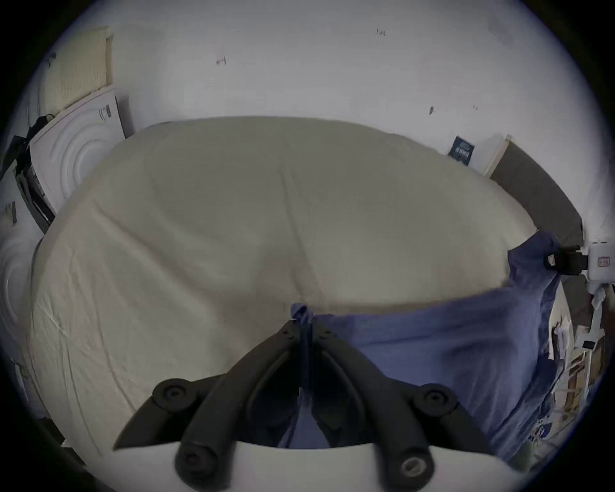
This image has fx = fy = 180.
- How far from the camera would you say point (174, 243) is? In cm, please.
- 18.4 cm
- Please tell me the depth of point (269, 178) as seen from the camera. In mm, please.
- 283 mm
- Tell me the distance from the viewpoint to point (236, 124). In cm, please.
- 51.4 cm
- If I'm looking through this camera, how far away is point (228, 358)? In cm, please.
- 12.6 cm
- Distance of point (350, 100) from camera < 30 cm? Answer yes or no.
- no
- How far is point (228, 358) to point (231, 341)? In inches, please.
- 0.6 in
